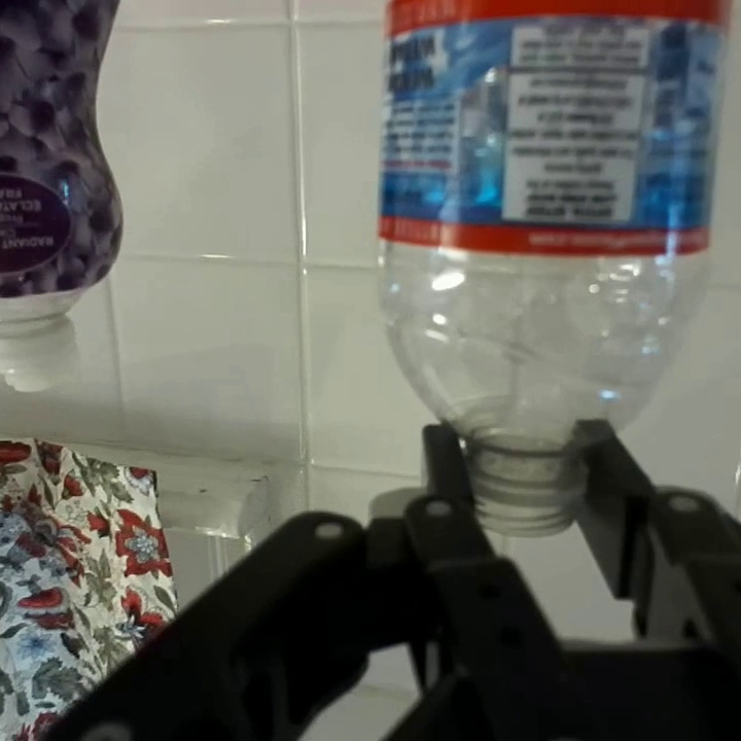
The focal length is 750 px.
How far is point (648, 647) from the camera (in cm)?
9.6
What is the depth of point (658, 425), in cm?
35.8
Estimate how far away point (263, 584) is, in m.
0.105
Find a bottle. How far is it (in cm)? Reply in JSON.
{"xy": [549, 104], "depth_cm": 11.1}
